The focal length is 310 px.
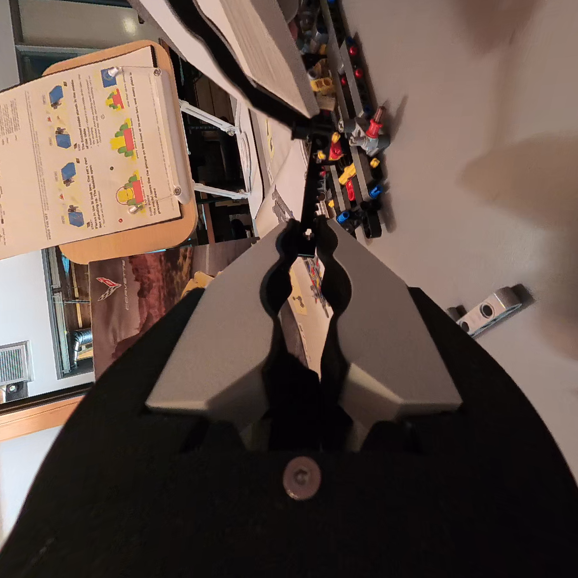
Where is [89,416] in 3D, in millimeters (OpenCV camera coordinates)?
(-39, 24, 67)

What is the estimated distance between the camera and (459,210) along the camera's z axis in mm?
135

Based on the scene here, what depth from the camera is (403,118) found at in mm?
155

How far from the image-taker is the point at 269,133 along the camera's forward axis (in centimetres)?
39.6

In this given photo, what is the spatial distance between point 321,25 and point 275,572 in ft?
0.877

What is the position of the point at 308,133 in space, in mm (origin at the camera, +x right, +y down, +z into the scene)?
(8, -62, 117)

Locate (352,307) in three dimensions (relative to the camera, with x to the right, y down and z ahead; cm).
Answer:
(1.8, 0.5, 8.7)

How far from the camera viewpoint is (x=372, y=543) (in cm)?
4.6

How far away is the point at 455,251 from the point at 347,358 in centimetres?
10.1

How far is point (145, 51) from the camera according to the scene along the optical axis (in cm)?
48.3

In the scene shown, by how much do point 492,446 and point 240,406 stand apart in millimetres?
49

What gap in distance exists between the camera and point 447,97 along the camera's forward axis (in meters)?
0.126

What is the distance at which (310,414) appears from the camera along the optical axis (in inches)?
3.69

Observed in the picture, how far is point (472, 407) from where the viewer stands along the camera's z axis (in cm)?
6.4

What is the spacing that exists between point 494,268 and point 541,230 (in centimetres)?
2.5

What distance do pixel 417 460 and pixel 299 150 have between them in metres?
0.273

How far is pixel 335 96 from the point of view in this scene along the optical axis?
0.685 feet
